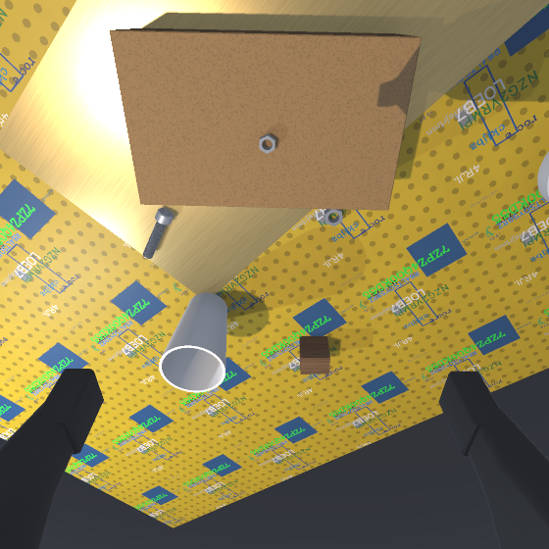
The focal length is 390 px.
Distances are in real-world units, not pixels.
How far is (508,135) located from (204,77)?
306 mm

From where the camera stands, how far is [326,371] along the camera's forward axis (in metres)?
0.527

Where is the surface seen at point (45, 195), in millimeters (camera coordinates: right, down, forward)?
(-257, -89, 441)

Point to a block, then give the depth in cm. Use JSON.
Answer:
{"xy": [314, 355], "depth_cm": 51.8}

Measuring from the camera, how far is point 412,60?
0.293 m

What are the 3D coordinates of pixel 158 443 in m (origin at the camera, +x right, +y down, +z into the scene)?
(-0.205, 0.298, 0.693)

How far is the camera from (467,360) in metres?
0.569

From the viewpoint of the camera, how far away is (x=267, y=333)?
54.8 centimetres

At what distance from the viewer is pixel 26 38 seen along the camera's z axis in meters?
0.358

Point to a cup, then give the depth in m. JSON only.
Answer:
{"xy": [202, 335], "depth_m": 0.429}

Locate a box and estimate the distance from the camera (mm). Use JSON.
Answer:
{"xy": [255, 94], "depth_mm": 308}

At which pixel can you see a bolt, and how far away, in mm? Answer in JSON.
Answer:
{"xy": [158, 230], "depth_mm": 445}

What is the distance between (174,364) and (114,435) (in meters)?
0.328

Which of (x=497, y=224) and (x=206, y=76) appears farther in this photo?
(x=497, y=224)

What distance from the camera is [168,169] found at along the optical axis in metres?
0.342

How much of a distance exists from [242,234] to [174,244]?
8.3 cm

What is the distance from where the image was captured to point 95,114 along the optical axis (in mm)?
391

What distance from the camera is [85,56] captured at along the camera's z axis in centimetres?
36.3

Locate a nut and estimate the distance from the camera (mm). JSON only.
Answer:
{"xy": [264, 148], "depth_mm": 326}

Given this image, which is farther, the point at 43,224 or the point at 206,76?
the point at 43,224

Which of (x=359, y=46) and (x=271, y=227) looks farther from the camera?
(x=271, y=227)

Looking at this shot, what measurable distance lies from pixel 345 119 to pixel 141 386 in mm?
497
